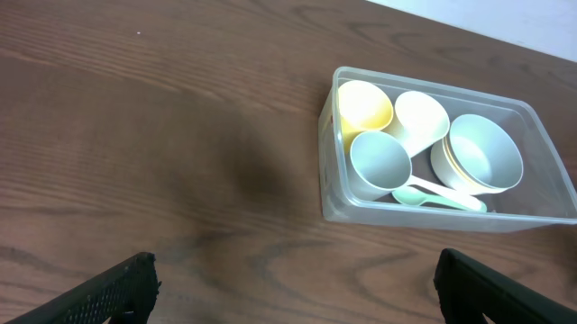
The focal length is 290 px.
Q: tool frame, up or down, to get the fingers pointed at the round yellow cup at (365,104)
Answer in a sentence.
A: In the tool frame, pointing straight at the round yellow cup at (365,104) requires the gripper to move down.
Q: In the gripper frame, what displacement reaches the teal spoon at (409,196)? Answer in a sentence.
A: The TCP reaches the teal spoon at (409,196) after a tool-frame translation of 6.6 inches right, 6.0 inches down and 11.0 inches forward.
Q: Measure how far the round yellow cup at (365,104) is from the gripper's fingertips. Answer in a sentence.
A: Measured from the fingertips, the round yellow cup at (365,104) is 13.3 inches away.
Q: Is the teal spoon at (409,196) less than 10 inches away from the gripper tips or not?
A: No.
